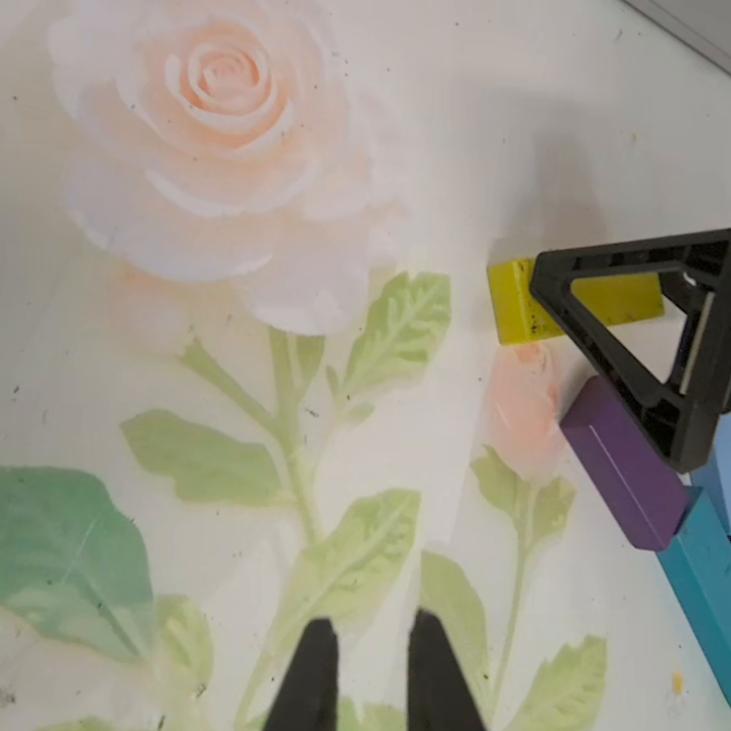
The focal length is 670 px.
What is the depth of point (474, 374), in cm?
23.9
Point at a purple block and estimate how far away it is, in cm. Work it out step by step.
Location: (641, 487)
Endpoints: (579, 395), (672, 536)
Size in pixels = sqrt((672 - 579)^2 + (536 - 395)^2) = 169 px
Actual size: about 6.3 cm
Distance from the camera = focal length * actual size / size in pixels = 670 * 6.3 / 169 = 25.0 cm
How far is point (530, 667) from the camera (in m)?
0.230
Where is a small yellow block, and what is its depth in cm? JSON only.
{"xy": [515, 310], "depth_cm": 24.6}
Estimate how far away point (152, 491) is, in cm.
17.0
